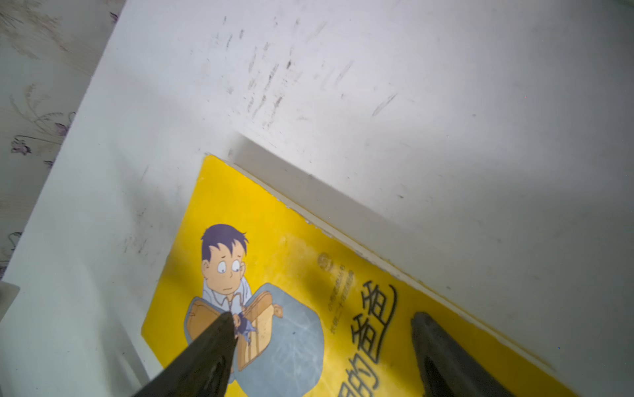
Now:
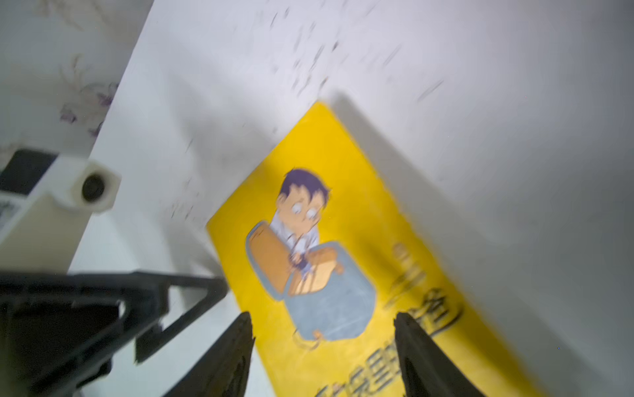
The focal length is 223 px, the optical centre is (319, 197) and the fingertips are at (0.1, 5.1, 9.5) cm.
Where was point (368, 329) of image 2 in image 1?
[325, 366]
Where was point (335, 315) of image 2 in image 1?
[290, 367]
